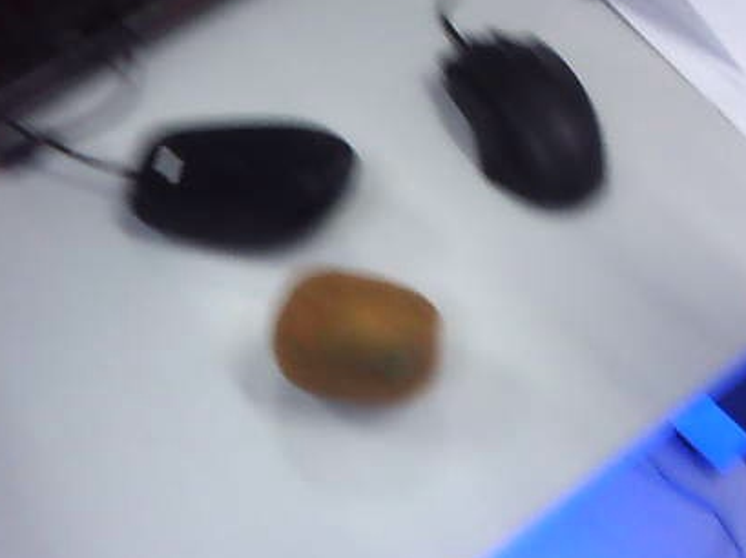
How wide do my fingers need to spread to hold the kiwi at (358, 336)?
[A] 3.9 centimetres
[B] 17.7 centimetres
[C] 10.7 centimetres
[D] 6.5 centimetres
[D] 6.5 centimetres
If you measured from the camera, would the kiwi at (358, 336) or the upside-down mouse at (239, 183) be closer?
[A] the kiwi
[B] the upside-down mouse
[A] the kiwi
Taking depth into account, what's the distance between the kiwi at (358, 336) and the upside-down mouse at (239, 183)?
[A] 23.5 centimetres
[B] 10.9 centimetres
[B] 10.9 centimetres
